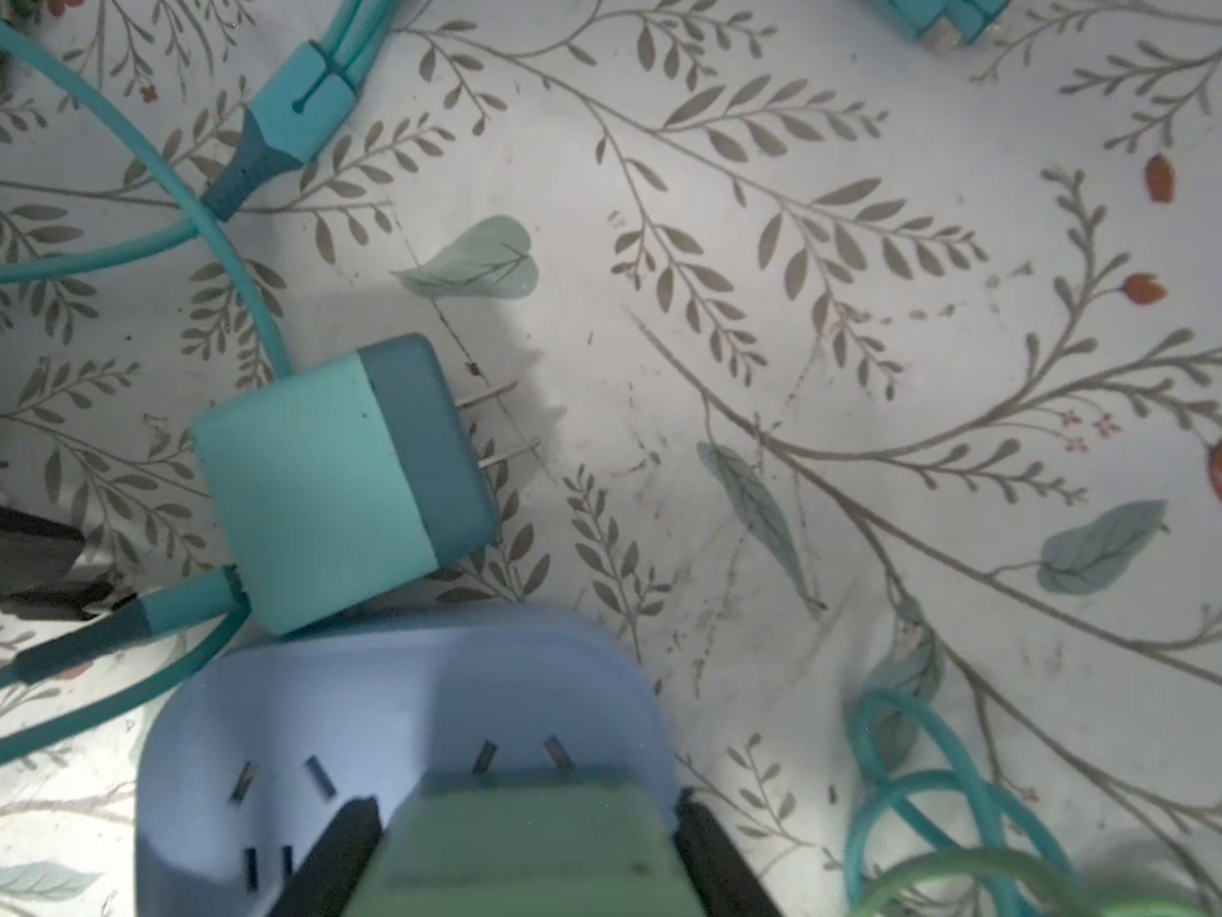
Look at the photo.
In reality, the teal charger located at [350, 496] is 5 cm wide.
The teal charger located at [350, 496] lies at roughly 11 cm from the camera.
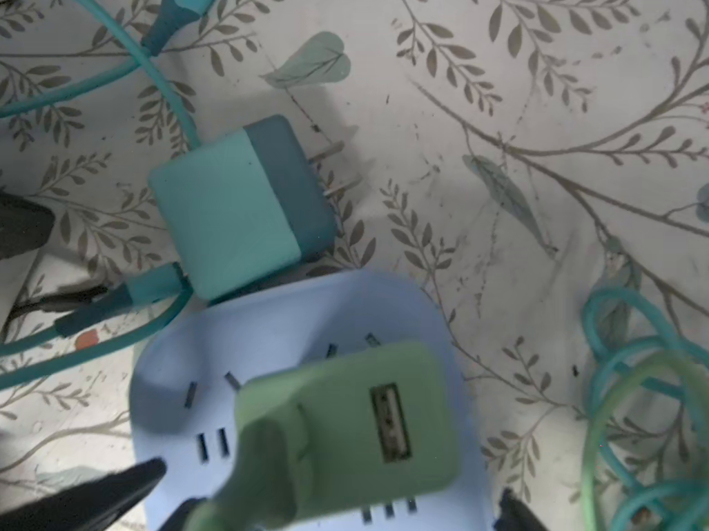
The teal charger located at [241, 199] lies at roughly 14 cm from the camera.
